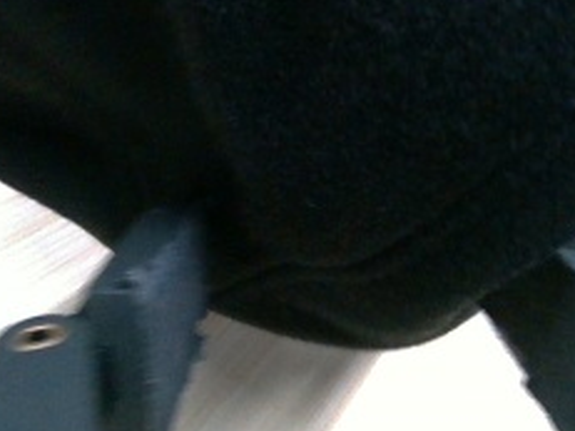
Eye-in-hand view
Q1. Find the depth of the hat at column 367, row 115.
A1. It's about 86 mm away.

Q2. Which is closer: the spot at pixel column 100, row 36, the spot at pixel column 424, row 36?
A2. That would be the spot at pixel column 424, row 36.

Q3. how far away is the spot at pixel column 571, row 307 from the camera in this shot
A3. That's 76 mm.

Q4. Check whether the distance from the camera to the spot at pixel column 252, row 267 is below 39 mm.
A4. No

Q5. What depth does the camera see the spot at pixel column 110, row 342 at?
A5. Close to 71 mm.

